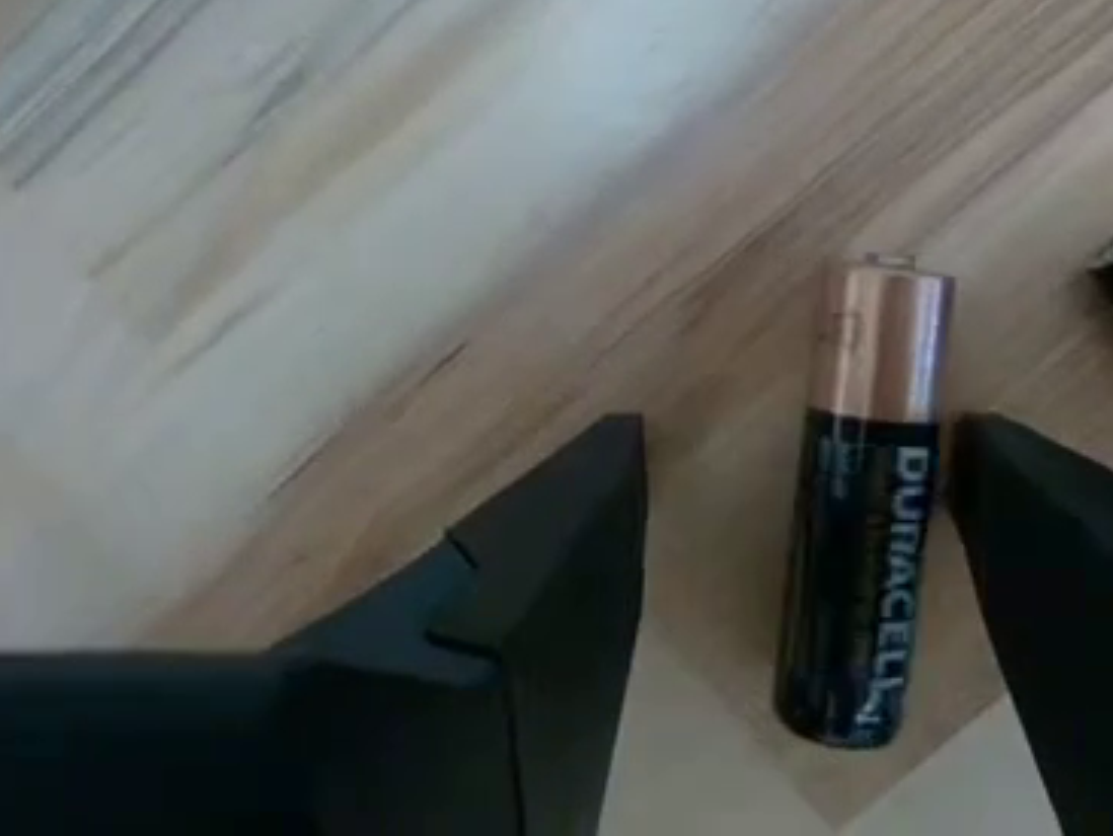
Give me a length estimate for the copper-topped battery near (871, 506). Answer in centimeters. Answer: 4.9 cm.
Do you know how wide the copper-topped battery near (871, 506) is? Answer in centimeters. Answer: 1.4 cm.
How far is the table near (336, 107) from me, looking through this camera? Answer in centimeters. Answer: 10.2 cm.
How far would I have to move to get from the table near (336, 107) to the copper-topped battery near (871, 506) in a straight line? Answer in centimeters. Answer: 6.8 cm.
What's the depth to the copper-topped battery near (871, 506)? Answer in centimeters. Answer: 9.5 cm.
